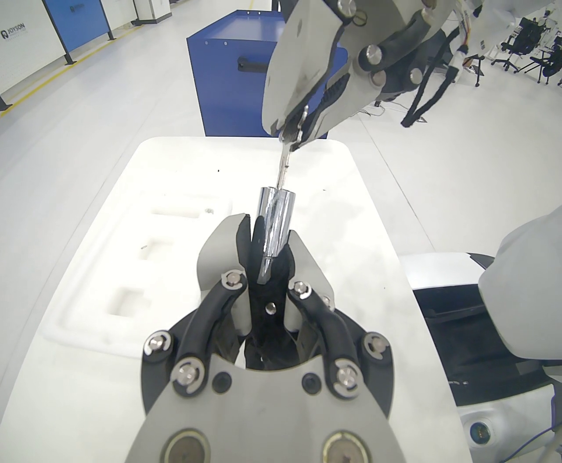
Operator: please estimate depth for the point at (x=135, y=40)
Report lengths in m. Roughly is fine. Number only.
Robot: 3.46
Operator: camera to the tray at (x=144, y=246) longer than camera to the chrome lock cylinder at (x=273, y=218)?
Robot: Yes
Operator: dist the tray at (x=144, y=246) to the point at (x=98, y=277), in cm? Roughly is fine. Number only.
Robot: 8
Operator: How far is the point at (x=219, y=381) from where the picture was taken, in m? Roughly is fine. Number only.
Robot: 0.06
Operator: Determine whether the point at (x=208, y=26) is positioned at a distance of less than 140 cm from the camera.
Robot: Yes
